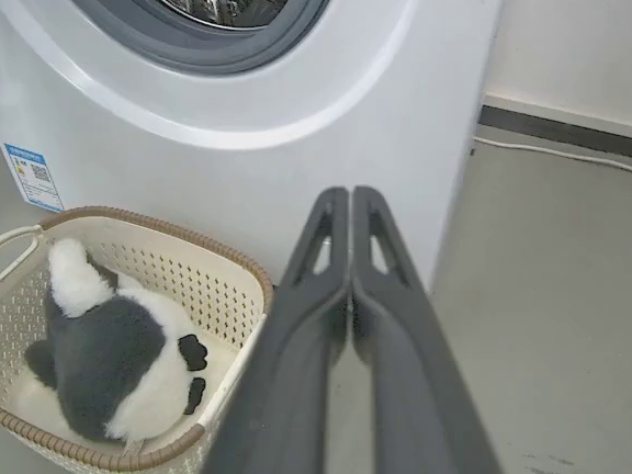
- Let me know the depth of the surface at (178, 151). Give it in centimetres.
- The depth is 61.1 cm.
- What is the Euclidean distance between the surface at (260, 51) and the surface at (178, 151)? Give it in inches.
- Around 6.7 in, point to point.
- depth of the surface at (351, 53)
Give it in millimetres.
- Roughly 464 mm from the viewpoint.
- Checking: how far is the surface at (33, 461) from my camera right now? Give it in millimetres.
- I'd say 598 mm.
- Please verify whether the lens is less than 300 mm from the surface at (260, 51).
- no
